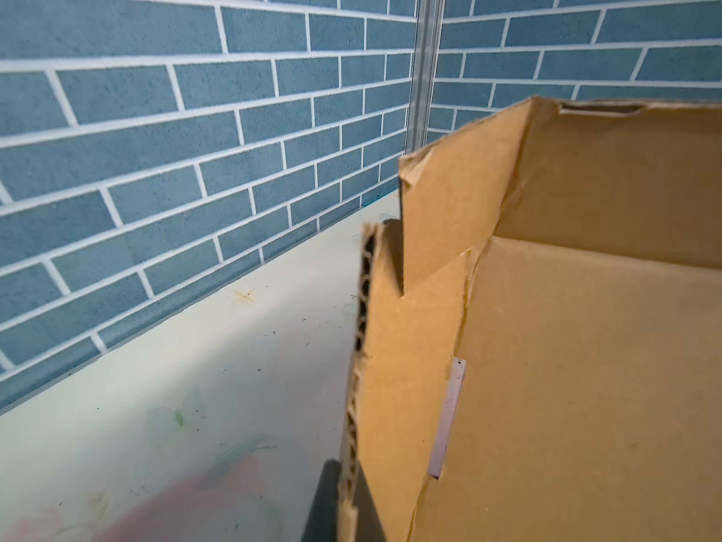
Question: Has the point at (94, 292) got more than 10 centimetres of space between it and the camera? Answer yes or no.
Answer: yes

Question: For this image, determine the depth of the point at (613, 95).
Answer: Close to 50.7 centimetres.

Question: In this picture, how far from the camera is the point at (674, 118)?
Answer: 10.8 centimetres, roughly.

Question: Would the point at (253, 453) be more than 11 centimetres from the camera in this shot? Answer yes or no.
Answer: yes

